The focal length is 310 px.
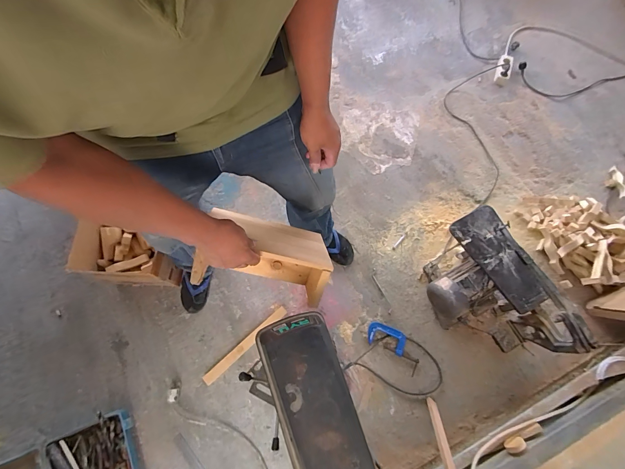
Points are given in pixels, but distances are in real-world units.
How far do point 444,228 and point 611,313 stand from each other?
583 mm

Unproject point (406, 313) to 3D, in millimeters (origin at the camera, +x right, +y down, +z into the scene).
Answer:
(356, 298, 1161)

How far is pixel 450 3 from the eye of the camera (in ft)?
5.559

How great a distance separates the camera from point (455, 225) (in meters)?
1.074

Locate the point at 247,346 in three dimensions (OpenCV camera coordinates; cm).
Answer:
(-23.3, 40.3, 110.3)

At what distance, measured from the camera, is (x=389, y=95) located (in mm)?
1491

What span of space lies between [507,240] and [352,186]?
2.012ft

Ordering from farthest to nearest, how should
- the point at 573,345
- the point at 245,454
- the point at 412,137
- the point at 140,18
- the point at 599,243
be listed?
the point at 412,137
the point at 599,243
the point at 245,454
the point at 573,345
the point at 140,18

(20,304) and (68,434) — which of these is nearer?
(68,434)

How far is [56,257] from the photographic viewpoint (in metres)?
1.236

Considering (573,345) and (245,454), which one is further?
(245,454)

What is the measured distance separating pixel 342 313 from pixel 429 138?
89.2cm

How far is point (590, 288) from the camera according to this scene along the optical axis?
1.140 meters

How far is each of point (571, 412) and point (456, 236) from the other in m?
0.609

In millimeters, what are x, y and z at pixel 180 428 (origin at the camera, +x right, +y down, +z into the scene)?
(-445, 654, 1031)

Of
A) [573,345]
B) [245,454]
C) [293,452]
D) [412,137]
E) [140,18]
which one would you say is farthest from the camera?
[412,137]

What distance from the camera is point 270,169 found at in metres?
0.671

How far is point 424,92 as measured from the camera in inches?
57.84

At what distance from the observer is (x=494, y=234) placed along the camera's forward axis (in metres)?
1.056

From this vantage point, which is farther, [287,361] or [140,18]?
[287,361]

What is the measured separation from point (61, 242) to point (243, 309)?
80.1 centimetres

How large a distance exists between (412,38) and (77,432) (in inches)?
86.99

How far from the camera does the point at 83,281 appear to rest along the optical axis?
1.208 metres
